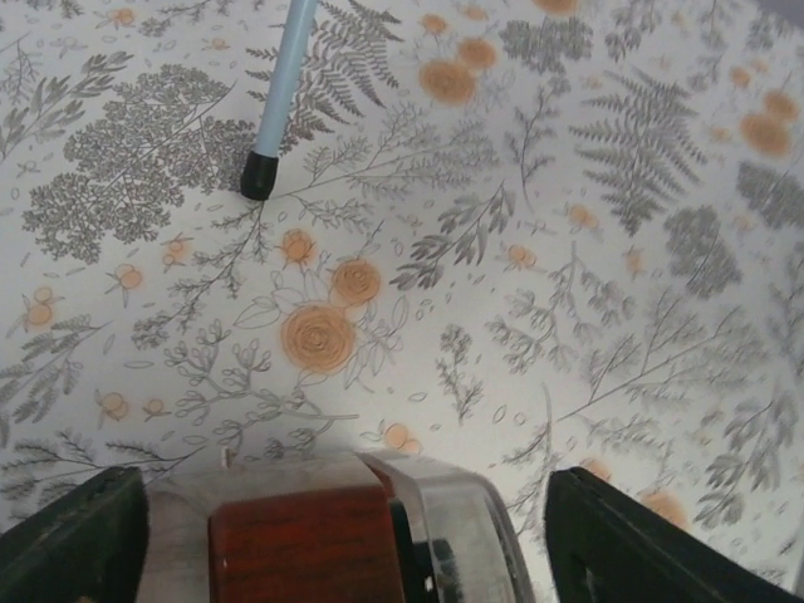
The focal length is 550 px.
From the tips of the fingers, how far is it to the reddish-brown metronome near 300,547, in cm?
2.6 centimetres.

